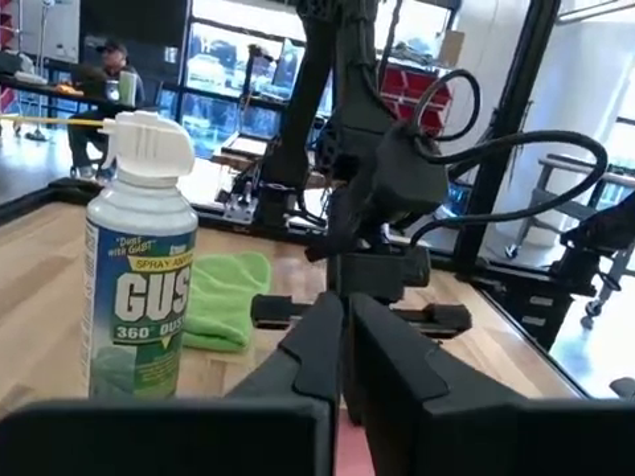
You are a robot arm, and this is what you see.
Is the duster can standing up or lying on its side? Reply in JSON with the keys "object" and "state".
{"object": "duster can", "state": "upright"}
The surface at (x=89, y=254) — depth? Answer in meters. Answer in a sentence.
That's 0.21 meters.
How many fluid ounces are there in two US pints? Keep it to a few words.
32 fluid ounces
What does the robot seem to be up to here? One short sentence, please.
It seems to be working at a tabletop with a can and a green cloth, perhaps about to handle one of them.
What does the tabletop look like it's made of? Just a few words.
Light-coloured wood
